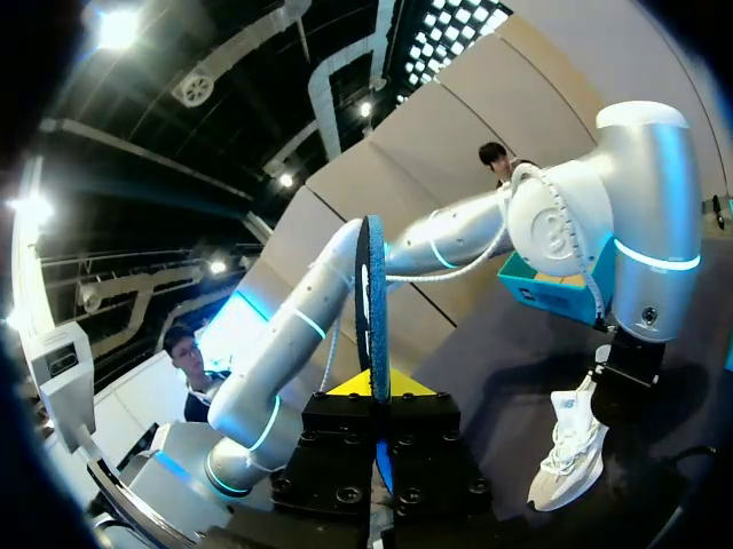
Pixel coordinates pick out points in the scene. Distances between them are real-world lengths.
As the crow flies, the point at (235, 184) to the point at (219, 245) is 1.76 m.
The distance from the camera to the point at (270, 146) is 4.78 m.
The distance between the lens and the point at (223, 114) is 2.90 m.
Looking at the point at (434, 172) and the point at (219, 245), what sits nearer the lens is the point at (434, 172).
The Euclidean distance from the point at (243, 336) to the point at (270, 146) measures 5.08 m.
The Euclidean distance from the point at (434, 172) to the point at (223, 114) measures 4.14 m.
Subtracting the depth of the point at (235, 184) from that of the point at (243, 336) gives -3.17 m.
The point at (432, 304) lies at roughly 1.76 m from the camera.
